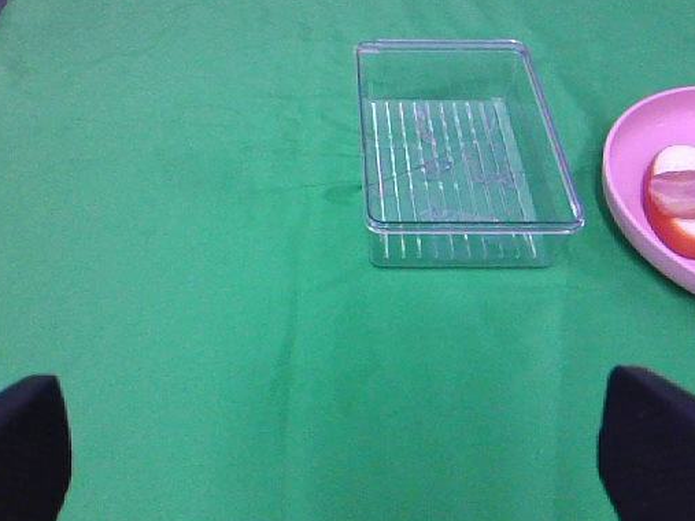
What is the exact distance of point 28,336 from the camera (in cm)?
40.5

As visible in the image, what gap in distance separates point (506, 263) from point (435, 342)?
7.7 cm

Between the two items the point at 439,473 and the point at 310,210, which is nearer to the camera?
the point at 439,473

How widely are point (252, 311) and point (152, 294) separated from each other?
0.07 meters

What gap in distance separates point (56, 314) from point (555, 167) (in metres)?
0.33

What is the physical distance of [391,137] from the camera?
524mm

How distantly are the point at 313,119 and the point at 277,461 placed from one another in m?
0.28

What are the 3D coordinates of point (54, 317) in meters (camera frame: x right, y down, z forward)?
(-0.179, 0.035, 0.414)

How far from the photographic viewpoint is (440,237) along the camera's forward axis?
431mm

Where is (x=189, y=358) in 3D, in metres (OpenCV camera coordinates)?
(-0.093, 0.058, 0.400)

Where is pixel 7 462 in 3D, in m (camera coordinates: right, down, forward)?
(-0.049, 0.029, 0.099)

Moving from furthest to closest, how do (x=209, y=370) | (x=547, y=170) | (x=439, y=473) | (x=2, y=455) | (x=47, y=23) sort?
1. (x=47, y=23)
2. (x=547, y=170)
3. (x=209, y=370)
4. (x=439, y=473)
5. (x=2, y=455)

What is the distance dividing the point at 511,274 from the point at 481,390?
0.293ft

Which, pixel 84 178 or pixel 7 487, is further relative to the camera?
pixel 84 178

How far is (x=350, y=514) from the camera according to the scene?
0.35m

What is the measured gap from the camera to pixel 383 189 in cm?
49.0

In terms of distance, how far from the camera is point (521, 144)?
1.694 feet

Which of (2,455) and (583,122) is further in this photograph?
(583,122)

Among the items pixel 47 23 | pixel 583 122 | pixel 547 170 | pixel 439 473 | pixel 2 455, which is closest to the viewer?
pixel 2 455

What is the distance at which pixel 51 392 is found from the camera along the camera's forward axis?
0.11 metres

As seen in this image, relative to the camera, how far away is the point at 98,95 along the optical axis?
0.54 meters

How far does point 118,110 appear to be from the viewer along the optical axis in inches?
20.94

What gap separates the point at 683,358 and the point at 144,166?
1.252ft
